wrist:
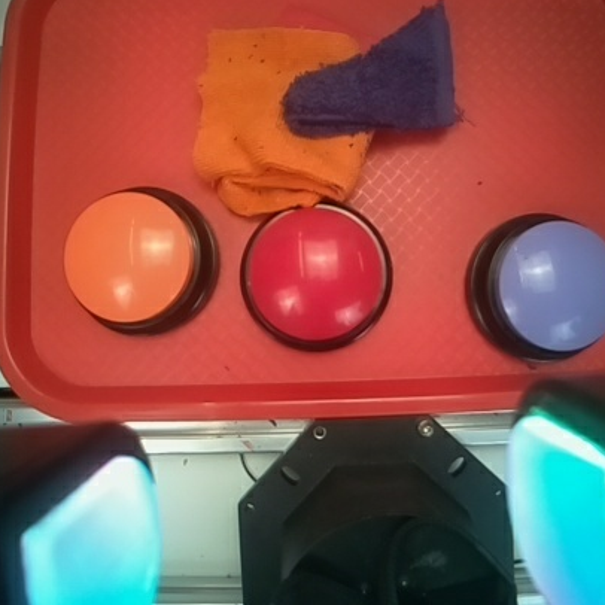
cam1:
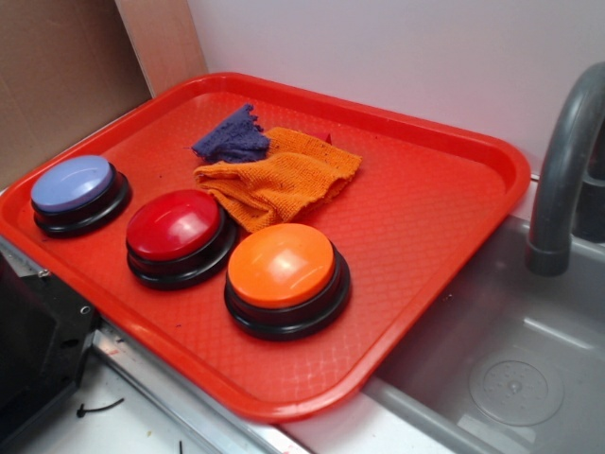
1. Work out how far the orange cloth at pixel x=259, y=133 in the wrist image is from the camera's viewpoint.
The camera is 289 millimeters from the orange cloth at pixel x=259, y=133 in the wrist image.
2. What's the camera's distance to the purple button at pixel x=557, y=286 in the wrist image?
The depth is 279 millimeters.
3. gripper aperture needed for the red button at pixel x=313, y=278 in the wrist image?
About 86 millimeters, judging by the image.
